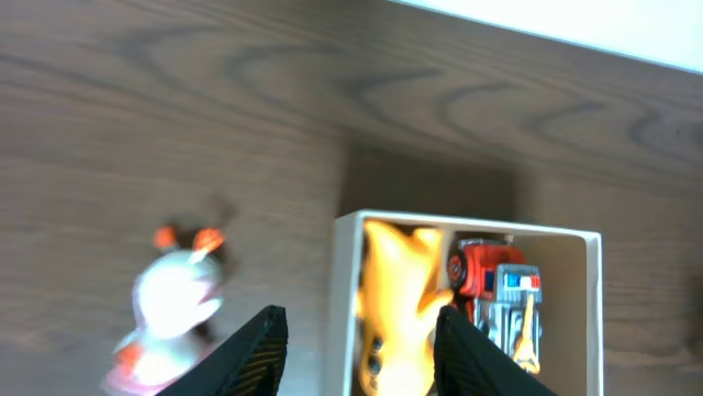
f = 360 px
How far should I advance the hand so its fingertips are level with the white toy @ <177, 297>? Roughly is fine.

5 inches

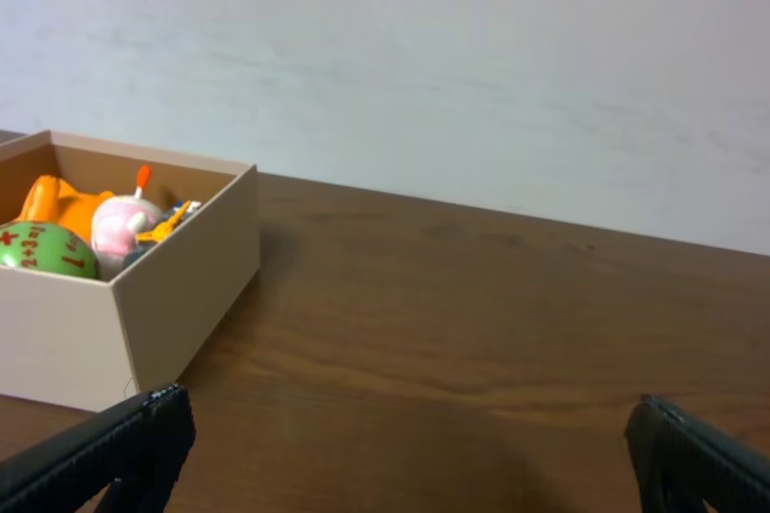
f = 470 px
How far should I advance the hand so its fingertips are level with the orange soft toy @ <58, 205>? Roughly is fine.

10 inches

